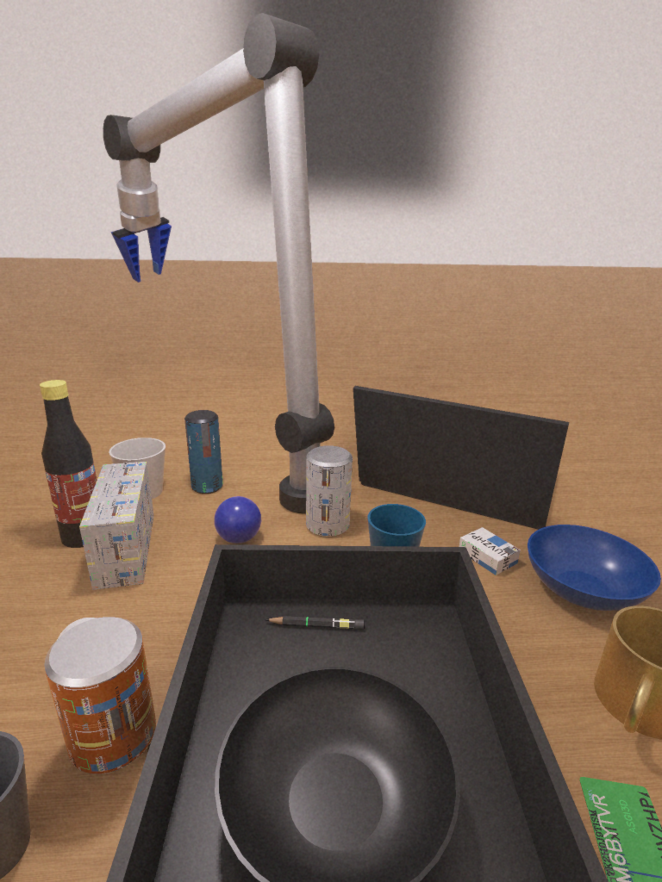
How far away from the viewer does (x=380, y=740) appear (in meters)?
0.459

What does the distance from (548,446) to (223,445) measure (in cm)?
61.8

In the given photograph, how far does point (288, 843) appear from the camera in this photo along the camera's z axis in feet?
1.271

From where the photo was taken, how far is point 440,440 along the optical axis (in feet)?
2.560

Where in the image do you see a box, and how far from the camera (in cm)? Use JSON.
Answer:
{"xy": [118, 525], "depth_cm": 62.1}

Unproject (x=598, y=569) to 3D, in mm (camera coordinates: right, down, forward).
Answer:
(360, 173, 697)

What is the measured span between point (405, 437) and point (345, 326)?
141.9 cm

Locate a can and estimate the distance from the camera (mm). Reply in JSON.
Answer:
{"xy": [328, 490], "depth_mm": 728}

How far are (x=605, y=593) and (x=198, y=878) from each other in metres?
0.541

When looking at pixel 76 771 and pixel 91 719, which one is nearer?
pixel 91 719

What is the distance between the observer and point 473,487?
2.636ft

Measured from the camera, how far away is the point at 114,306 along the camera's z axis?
2.461 metres

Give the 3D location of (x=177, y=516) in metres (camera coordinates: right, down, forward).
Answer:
(-0.239, 0.117, 0.807)

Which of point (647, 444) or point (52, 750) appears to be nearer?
point (52, 750)

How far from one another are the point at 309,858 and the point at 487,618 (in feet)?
0.829

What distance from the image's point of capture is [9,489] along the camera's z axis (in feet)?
2.856

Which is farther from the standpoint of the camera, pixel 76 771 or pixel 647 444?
pixel 647 444

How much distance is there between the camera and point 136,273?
989mm

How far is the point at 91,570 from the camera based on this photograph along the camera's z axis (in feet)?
2.089
